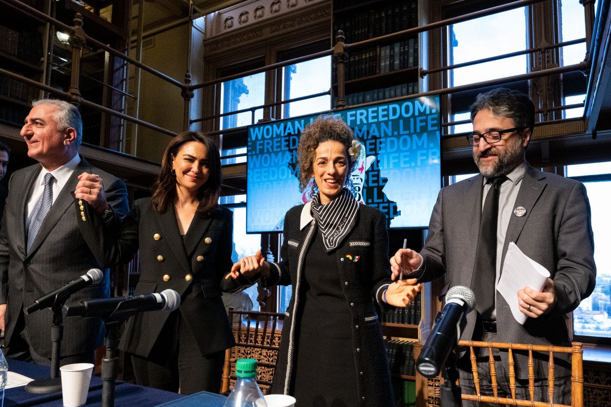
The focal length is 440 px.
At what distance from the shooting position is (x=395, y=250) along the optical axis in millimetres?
3956

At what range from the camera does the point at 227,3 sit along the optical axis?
18.9 ft

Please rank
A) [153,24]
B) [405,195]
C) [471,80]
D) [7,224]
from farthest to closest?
1. [153,24]
2. [471,80]
3. [405,195]
4. [7,224]

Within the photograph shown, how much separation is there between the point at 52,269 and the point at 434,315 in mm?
2667

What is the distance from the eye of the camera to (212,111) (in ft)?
19.4

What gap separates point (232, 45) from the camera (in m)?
5.89

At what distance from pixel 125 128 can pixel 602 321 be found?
18.4 ft

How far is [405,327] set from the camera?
320 cm

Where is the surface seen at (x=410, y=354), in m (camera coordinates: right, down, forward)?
(0.75, 1.07, 3.02)

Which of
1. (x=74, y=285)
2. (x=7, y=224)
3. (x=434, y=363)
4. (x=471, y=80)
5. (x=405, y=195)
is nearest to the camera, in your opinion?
(x=434, y=363)

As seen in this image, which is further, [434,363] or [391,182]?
[391,182]

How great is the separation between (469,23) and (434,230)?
3.49 m

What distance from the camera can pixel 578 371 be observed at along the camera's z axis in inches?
39.2

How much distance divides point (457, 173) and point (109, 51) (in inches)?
120

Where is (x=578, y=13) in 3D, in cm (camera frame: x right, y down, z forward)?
(233, -161, 380)

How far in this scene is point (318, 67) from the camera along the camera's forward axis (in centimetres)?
524

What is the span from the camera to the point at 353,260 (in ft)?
4.73

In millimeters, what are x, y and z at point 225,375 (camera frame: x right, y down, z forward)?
(-362, 787, 1963)

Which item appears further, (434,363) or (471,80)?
(471,80)

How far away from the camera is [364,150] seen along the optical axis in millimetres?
3588

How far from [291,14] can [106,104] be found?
2.45 metres

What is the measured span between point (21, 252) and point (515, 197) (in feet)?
5.83

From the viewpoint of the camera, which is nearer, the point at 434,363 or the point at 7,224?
the point at 434,363
